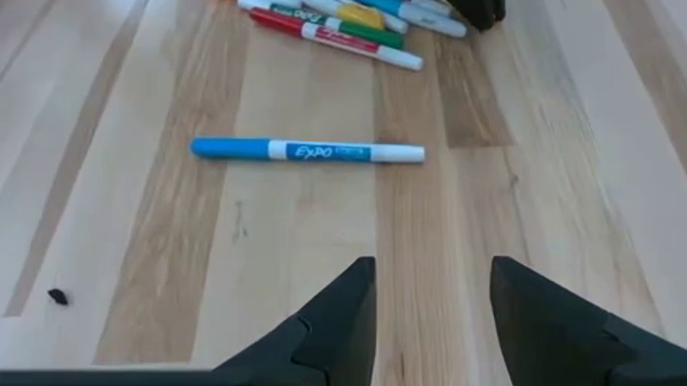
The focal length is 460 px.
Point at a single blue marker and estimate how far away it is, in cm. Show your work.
Position in the image: (308, 151)
Opposite edges: (190, 147), (424, 152)
Size in the image = √((424 − 190)² + (152 − 147)²) = 234 px
Actual size ≈ 13.6 cm
Distance = focal length × actual size / size in the image = 460 × 13.6 / 234 = 26.7 cm
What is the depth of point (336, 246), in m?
0.237
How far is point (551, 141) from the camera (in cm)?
26.9
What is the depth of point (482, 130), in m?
0.275
